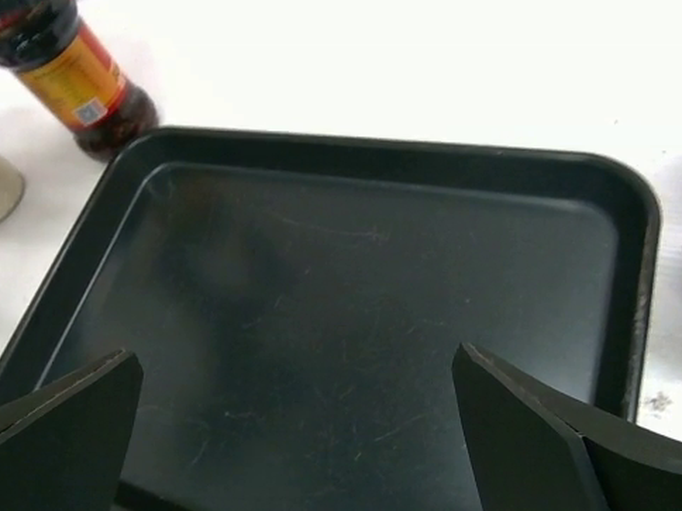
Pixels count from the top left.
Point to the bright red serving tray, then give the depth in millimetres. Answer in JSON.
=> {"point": null, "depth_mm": null}
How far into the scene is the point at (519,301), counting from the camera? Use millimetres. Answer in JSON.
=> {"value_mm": 284}
